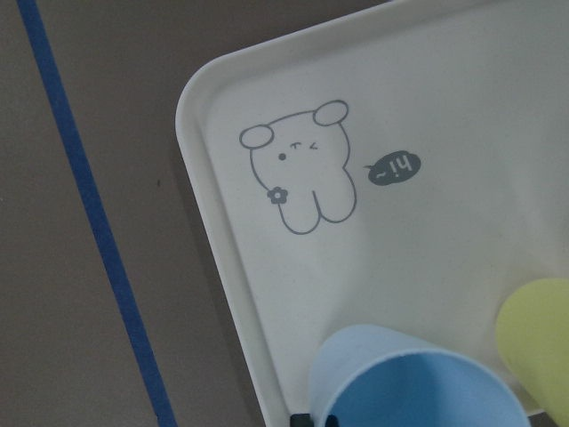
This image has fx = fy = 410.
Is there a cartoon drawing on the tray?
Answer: Yes, there is.
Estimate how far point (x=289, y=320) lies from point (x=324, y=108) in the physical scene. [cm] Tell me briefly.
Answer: About 11.6 centimeters, straight-line.
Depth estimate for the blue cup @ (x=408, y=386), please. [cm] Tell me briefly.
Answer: Looks like 22.7 centimeters.
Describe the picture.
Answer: A white tray with a cartoon animal drawing sits on a grey-brown surface, with a light blue cup and something yellow-green near the bottom right.
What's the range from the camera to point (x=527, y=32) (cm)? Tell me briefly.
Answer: Estimated at 21.8 centimeters.
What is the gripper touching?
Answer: Seemingly the blue cup
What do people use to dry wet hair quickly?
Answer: A hair dryer
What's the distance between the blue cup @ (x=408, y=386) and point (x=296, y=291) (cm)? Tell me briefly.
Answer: ~8.1 centimeters
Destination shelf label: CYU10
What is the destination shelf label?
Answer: The destination shelf label is CYU10.
